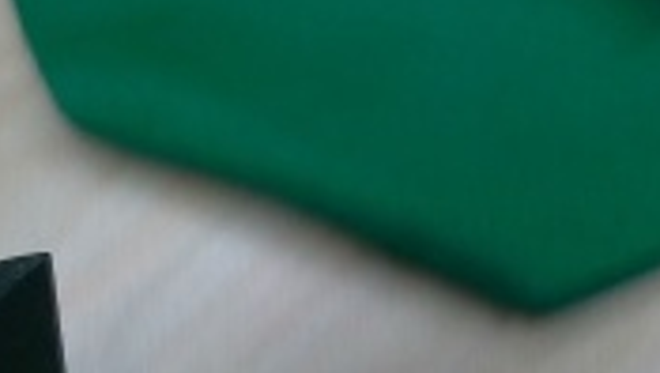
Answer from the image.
### What's the as-the-crow-flies distance from the spot at pixel (32, 216) to the spot at pixel (213, 122)? Report lengths in cm.
About 3.5 centimetres, straight-line.

### Looking at this photo, would you say the spot at pixel (439, 77) is nearer to the camera than the spot at pixel (620, 276)? Yes or no?
No

### How distant is the spot at pixel (194, 220) from the spot at pixel (439, 77)? Report lengths in cm.
Around 5.0 centimetres, point to point.

